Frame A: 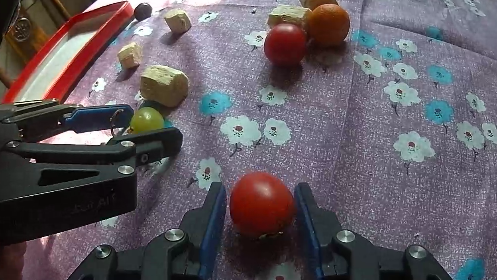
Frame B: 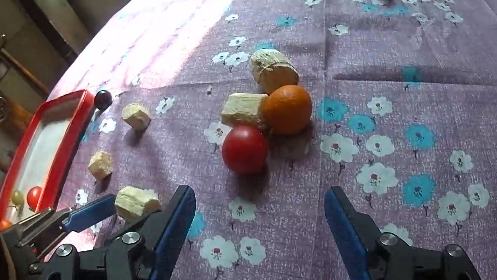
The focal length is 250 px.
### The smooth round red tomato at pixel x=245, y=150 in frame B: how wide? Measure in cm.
3.2 cm

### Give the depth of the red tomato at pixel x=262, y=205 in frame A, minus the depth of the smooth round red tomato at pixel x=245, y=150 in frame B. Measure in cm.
-6.0 cm

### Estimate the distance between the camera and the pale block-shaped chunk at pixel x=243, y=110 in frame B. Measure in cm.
17.6 cm

